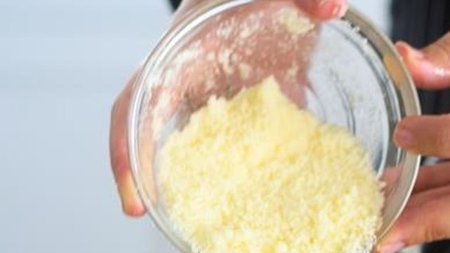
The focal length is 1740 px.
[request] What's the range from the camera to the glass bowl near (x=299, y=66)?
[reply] ~31.4 inches.
